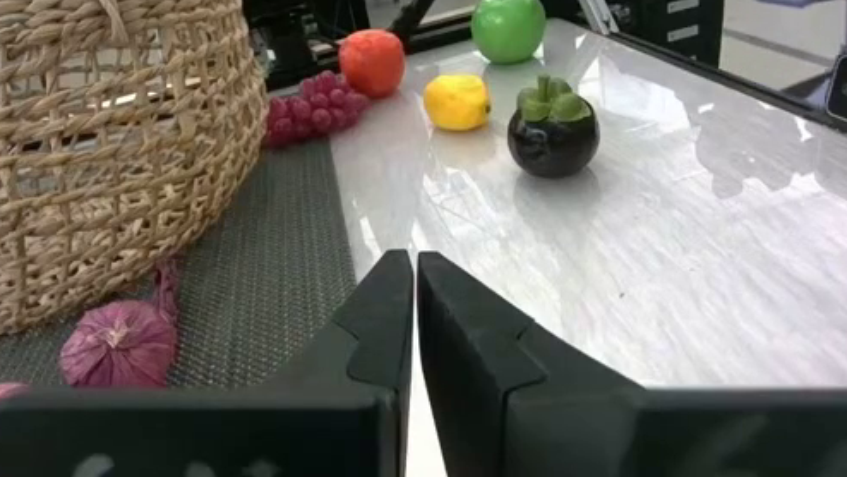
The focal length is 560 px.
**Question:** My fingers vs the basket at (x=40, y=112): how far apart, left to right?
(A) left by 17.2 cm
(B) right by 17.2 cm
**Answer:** A

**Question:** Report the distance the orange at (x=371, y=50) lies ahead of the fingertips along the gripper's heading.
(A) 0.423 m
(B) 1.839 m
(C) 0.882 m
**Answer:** A

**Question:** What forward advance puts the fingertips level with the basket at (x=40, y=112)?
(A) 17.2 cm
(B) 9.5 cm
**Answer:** A

